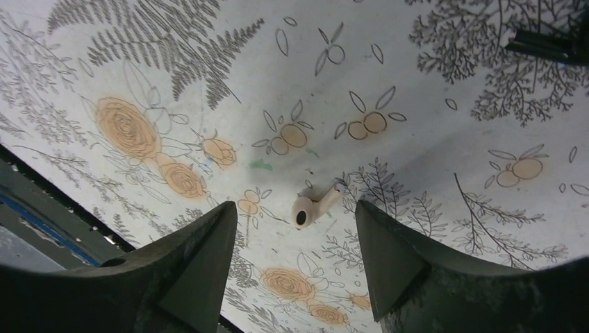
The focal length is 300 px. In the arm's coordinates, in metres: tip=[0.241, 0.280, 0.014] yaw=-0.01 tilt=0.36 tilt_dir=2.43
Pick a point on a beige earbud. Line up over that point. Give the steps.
Beige earbud: at (310, 209)
Going straight down, the gripper lands at: (299, 197)
Gap right in the picture: about 0.007 m
Gap up in the picture: about -0.004 m
Picture right, in the arm's axes = (cos(yaw), sin(yaw)) = (cos(-0.01), sin(-0.01)) = (1.000, -0.010)
Picture up, in the arm's axes = (-sin(yaw), cos(yaw)) = (0.010, 1.000)
Move = gap right * picture right + gap up * picture up = 0.007 * (1.000, -0.010) + (-0.004) * (0.010, 1.000) = (0.007, -0.004) m
Goal = tip + move = (0.241, 0.280) + (0.007, -0.004) = (0.248, 0.276) m
Distance to move = sqrt(0.007^2 + (-0.004)^2) = 0.008 m
Lined up to begin with (within 0.02 m)? 0.008 < 0.02, so yes
